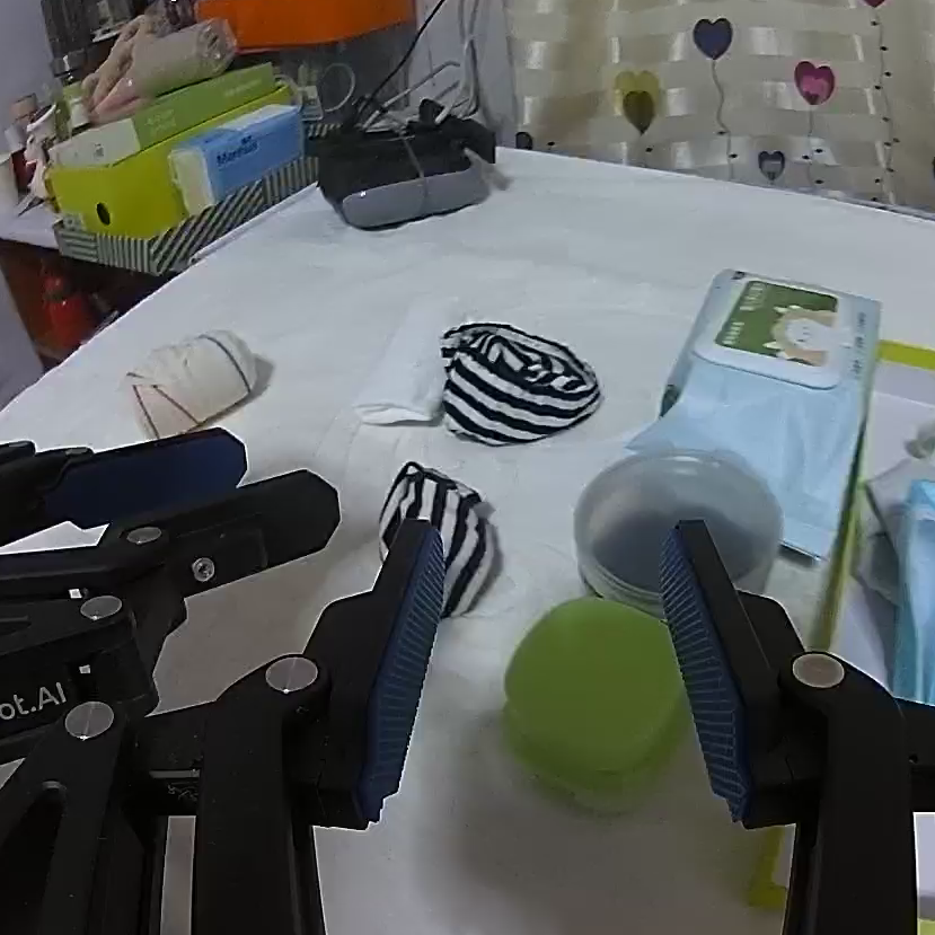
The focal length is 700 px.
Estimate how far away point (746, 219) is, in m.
0.541
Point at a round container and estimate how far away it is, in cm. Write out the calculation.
Location: (635, 502)
Edges: (574, 534), (781, 534)
Apparent size = 781 − 574 = 207 px
Physical size ≈ 6.8 cm
Distance = focal length × physical size ÷ apparent size = 700 × 6.8 ÷ 207 = 23.0 cm
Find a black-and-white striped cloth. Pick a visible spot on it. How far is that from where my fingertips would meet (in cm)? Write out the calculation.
Where the fingertips would meet: at (551, 556), depth ≈ 12.9 cm
Black-and-white striped cloth: at (515, 385), depth ≈ 32.8 cm
Forward = object depth − fingertip depth = 32.8 − 12.9 = 19.9 cm
Right of the fingertips ≈ -1.5 cm
Down from the fingertips ≈ -2.7 cm
Total distance = √(forward² + right² + down²) = √(19.9² + (-1.5)² + (-2.7)²) = 20.1 cm
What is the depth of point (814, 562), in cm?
26.5
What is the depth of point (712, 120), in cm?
72.1
